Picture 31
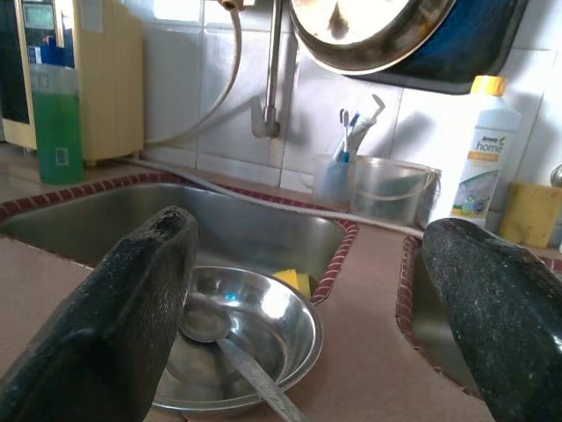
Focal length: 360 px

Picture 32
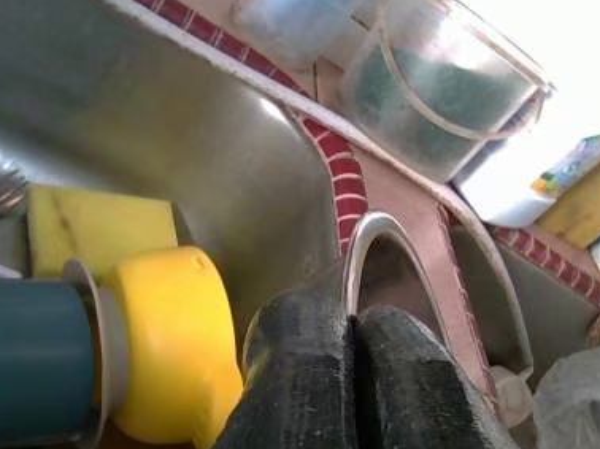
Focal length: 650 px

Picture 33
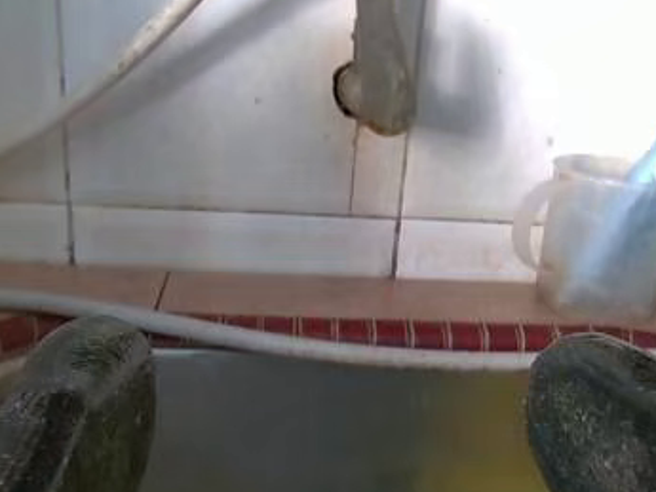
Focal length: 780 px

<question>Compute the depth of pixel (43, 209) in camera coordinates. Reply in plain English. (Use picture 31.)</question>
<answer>The distance between the camera and pixel (43, 209) comes out to 47.8 cm.</answer>
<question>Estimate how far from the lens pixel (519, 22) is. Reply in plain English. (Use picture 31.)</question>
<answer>The camera depth at pixel (519, 22) is 47.2 cm.</answer>
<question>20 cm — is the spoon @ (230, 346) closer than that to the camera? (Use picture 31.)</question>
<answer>no</answer>
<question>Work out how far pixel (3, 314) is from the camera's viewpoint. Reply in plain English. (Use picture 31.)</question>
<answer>The camera is separated from pixel (3, 314) by 25.0 cm.</answer>
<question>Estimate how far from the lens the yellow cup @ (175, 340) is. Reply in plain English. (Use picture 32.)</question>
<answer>The yellow cup @ (175, 340) is at a depth of 29.6 cm.</answer>
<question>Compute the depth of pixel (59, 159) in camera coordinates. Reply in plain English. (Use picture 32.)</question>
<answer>From the lens, pixel (59, 159) is about 42.3 cm away.</answer>
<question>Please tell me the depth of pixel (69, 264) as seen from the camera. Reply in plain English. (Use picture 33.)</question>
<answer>The estimated depth of pixel (69, 264) from the camera is 43.9 cm.</answer>
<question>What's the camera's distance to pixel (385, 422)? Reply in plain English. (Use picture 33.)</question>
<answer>Seen from the camera, pixel (385, 422) lies at a depth of 38.9 cm.</answer>
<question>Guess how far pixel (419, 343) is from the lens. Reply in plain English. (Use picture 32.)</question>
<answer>The depth of pixel (419, 343) is 7.9 cm.</answer>
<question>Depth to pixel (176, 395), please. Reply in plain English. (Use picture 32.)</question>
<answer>Pixel (176, 395) is at a depth of 29.4 cm.</answer>
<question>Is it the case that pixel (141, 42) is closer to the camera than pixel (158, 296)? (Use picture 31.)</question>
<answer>no</answer>
